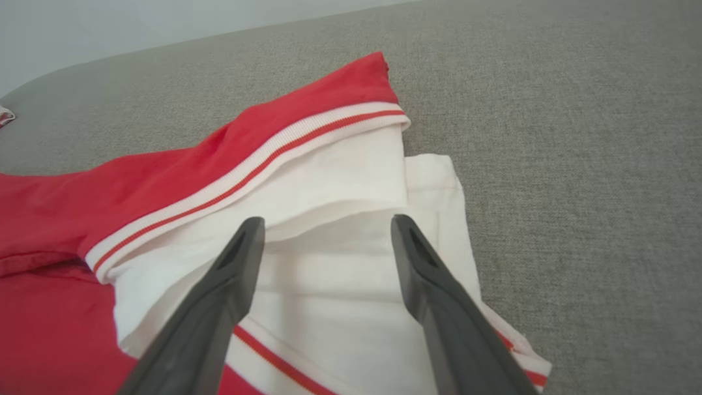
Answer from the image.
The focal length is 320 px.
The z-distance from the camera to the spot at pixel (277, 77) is 9.9 inches.
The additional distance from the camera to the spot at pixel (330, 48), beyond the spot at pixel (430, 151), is 4.0 inches.
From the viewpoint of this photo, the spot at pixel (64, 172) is 9.0 inches away.
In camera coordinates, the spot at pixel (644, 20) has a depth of 8.6 inches.
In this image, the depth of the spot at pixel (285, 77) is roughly 9.8 inches.
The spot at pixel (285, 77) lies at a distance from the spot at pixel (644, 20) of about 9.8 inches.
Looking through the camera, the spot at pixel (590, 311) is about 4.3 inches away.
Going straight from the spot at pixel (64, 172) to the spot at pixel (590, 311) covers 12.8 inches.
